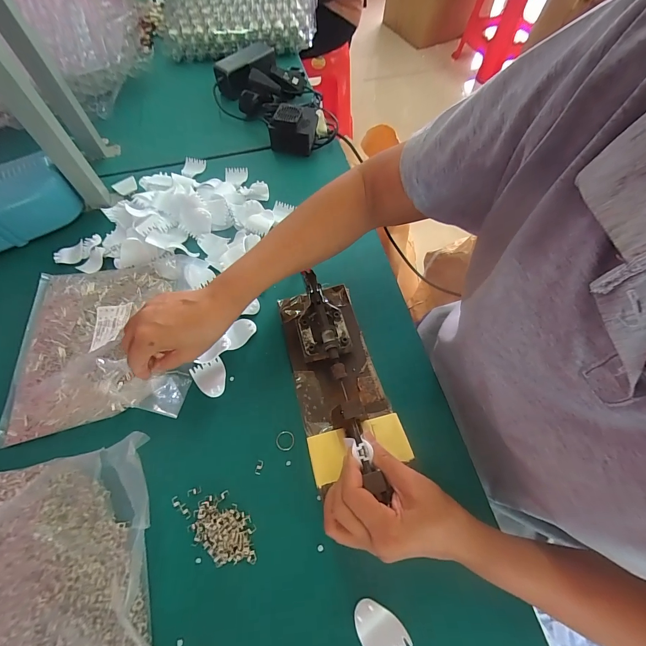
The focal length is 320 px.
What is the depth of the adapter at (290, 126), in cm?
57.4
